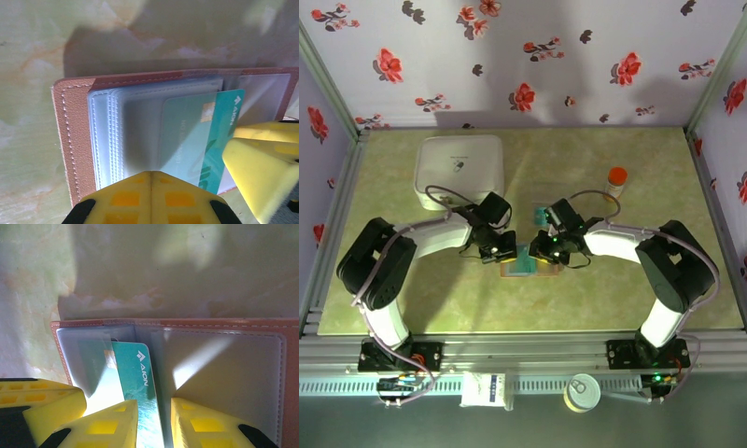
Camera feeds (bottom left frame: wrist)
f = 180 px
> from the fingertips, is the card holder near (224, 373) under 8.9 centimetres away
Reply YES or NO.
YES
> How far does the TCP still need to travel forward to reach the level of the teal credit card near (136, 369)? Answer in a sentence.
That'd be 0.8 centimetres.
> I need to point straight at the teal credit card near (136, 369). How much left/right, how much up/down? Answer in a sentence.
Jog 0.9 centimetres left and 1.8 centimetres up.
